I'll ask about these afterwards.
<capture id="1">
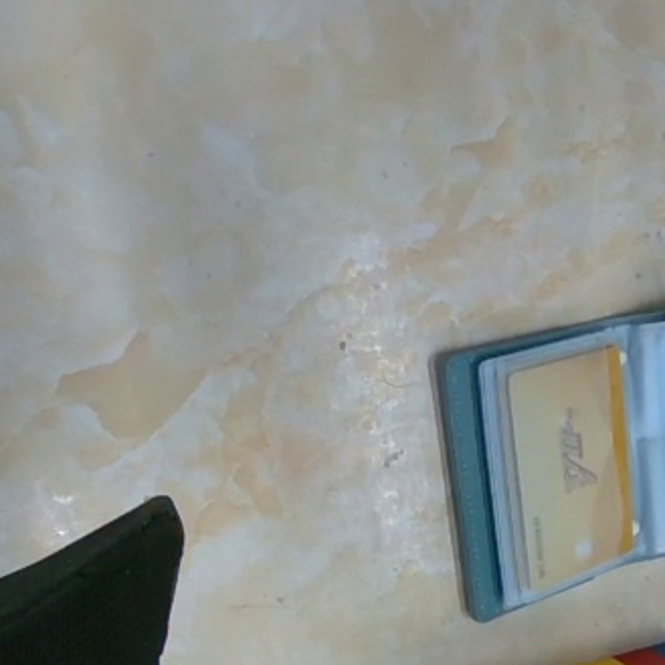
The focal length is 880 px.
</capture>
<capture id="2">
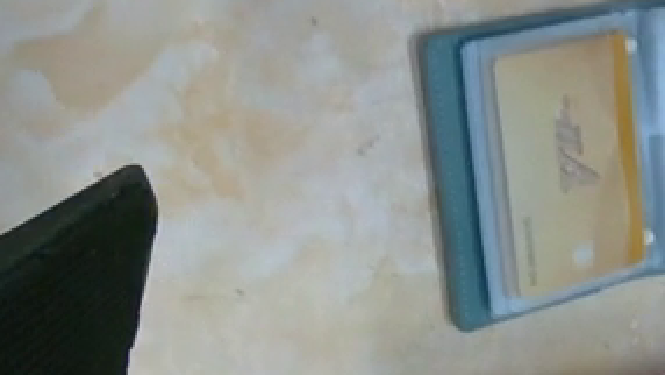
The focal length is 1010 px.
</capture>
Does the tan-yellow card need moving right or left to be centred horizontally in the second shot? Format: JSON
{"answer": "left"}

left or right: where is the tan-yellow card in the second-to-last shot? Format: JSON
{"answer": "right"}

